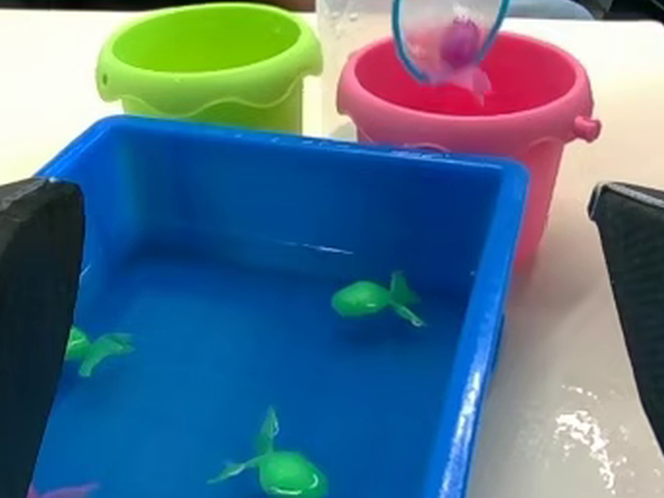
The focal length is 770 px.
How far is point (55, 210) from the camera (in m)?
0.08
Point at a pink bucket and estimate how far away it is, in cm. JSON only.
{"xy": [421, 115], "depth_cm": 32.4}
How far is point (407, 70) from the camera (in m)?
0.38
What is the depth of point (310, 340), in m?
0.33
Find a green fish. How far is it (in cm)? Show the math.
Location: (361, 299)
Edges: (341, 290), (419, 301)
Size in the image = sqrt((419 - 341)**2 + (301 - 290)**2) = 79 px
True size ~ 3.5 cm
Distance = focal length * true size / size in the image = 770 * 3.5 / 79 = 34.1 cm
